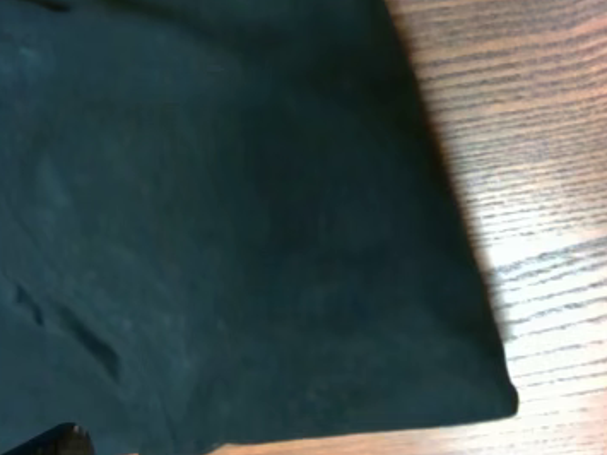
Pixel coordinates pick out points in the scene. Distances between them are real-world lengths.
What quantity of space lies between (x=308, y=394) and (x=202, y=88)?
0.135 metres

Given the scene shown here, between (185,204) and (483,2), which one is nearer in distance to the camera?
(483,2)

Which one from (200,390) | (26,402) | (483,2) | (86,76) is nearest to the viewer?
(483,2)

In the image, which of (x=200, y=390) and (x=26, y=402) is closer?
(x=200, y=390)

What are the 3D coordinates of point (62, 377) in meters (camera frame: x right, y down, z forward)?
(-0.116, 0.073, 0.275)

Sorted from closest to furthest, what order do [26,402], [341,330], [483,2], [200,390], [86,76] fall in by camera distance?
[483,2], [86,76], [341,330], [200,390], [26,402]

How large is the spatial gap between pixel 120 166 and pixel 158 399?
0.379 ft

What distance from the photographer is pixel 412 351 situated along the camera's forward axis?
22.1cm

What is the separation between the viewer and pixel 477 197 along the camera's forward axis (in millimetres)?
196

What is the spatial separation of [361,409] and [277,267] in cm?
7.7

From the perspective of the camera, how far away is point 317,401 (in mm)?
243

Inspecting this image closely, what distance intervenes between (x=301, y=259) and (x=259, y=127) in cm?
5.3

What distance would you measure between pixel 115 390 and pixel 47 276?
2.54 inches

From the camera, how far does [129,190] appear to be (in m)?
0.219

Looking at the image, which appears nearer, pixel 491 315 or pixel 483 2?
pixel 483 2

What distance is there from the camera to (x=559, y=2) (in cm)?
16.2

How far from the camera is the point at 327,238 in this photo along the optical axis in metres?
0.210

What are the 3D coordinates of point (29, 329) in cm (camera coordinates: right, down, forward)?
(-12.6, 4.8, 26.6)

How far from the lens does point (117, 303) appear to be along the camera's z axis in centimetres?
24.5

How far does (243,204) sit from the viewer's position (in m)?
0.211

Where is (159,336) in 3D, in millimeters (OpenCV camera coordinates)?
(-63, 48, 248)

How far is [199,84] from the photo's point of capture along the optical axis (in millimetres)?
195

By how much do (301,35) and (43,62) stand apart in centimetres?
9.3
